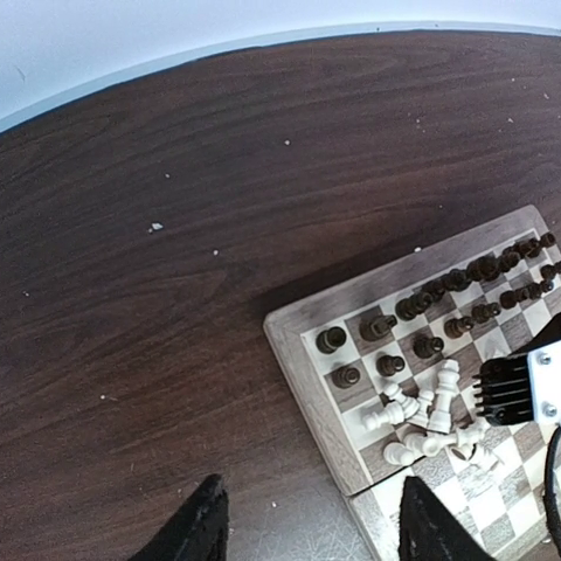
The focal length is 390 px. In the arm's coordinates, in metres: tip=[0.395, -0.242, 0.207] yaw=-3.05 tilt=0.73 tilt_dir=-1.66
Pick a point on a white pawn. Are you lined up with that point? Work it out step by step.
White pawn: at (397, 455)
Going straight down, the gripper lands at: (271, 438)
Offset right in the picture ≈ 0.087 m
Offset up in the picture ≈ -0.011 m
Picture right, in the arm's axes = (cos(yaw), sin(yaw)) = (cos(-3.05), sin(-3.05)) = (-0.996, -0.091)
Picture up, in the arm's axes = (-sin(yaw), cos(yaw)) = (0.091, -0.996)
Move = offset right · picture right + offset up · picture up = 0.087 · (-0.996, -0.091) + (-0.011) · (0.091, -0.996) = (-0.088, 0.003) m
Target = tip + move = (0.395, -0.242) + (-0.088, 0.003) = (0.307, -0.239) m
Distance to move = √((-0.088)² + 0.003²) = 0.088 m
Lined up (within 0.02 m)? 0.088 ≥ 0.02, so no
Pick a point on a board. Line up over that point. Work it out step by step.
Board: at (496, 505)
Going straight down, the gripper lands at: (271, 438)
Offset right in the picture ≈ 0.182 m
Offset up in the picture ≈ -0.065 m
Picture right, in the arm's axes = (cos(yaw), sin(yaw)) = (cos(-3.05), sin(-3.05)) = (-0.996, -0.091)
Picture up, in the arm's axes = (-sin(yaw), cos(yaw)) = (0.091, -0.996)
Move = offset right · picture right + offset up · picture up = 0.182 · (-0.996, -0.091) + (-0.065) · (0.091, -0.996) = (-0.187, 0.048) m
Target = tip + move = (0.395, -0.242) + (-0.187, 0.048) = (0.208, -0.194) m
Distance to move = √((-0.187)² + 0.048²) = 0.193 m
Already lined up (within 0.02 m)? 0.193 ≥ 0.02, so no
